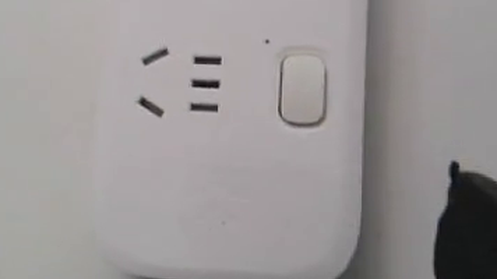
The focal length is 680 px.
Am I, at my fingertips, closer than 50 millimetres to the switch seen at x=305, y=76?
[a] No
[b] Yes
[a]
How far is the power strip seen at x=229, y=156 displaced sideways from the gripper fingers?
right: 5 millimetres
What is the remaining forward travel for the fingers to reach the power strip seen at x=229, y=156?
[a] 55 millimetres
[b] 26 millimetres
[a]
